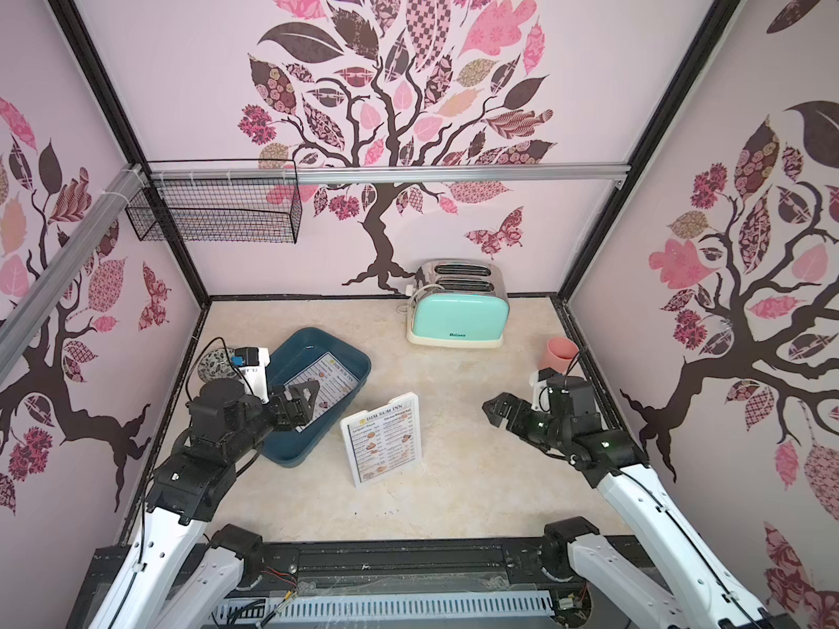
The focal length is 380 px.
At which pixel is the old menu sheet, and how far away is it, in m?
(383, 442), 0.803 m
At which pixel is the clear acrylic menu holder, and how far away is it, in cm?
(386, 441), 80.3 cm
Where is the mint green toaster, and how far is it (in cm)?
(455, 302), 99.4 cm
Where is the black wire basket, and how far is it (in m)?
(259, 200), 0.964 m
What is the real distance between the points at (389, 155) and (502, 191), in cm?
32.2
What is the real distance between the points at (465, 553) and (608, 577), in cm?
27.8
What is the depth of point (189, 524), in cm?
44.4
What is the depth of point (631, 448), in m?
0.54
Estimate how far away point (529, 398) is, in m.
0.71
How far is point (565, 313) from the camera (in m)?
1.25
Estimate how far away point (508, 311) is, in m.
1.01
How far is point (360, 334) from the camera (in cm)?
114.3
